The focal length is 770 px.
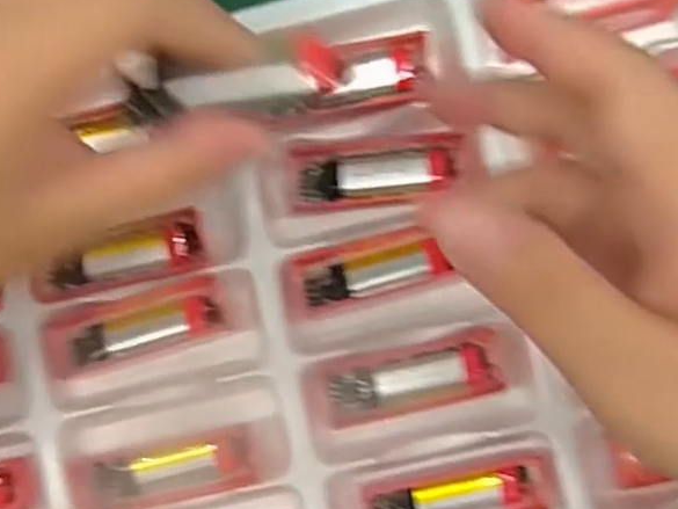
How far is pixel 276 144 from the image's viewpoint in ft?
1.184

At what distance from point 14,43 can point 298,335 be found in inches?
7.47

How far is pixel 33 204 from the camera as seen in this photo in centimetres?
21.0

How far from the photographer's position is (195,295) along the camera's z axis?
34.8 cm

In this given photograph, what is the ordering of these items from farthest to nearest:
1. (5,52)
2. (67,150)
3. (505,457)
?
(505,457) > (67,150) > (5,52)

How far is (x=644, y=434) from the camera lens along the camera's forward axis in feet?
0.643

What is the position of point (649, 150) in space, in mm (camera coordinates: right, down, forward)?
(77, -25, 199)

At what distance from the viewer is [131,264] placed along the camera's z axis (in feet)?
1.144

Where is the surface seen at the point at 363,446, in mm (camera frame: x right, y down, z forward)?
(11, 85, 333)

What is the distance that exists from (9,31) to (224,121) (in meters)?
0.065

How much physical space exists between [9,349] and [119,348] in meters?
0.051

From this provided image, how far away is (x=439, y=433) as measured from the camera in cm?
33.4

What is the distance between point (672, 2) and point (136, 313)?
273mm

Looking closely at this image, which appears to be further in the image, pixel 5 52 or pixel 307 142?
pixel 307 142

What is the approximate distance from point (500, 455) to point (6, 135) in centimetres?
23.5

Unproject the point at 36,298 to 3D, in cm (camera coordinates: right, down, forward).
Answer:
(-13.5, 2.0, 34.1)

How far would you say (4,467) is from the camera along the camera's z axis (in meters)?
0.331

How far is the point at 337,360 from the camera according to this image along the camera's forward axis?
344mm

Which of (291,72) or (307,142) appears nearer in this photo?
(291,72)

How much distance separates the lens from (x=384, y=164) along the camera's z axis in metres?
0.358

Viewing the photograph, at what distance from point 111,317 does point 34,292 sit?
0.116 feet

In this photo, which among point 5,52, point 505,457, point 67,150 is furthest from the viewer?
point 505,457

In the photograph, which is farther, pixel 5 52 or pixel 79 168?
pixel 79 168
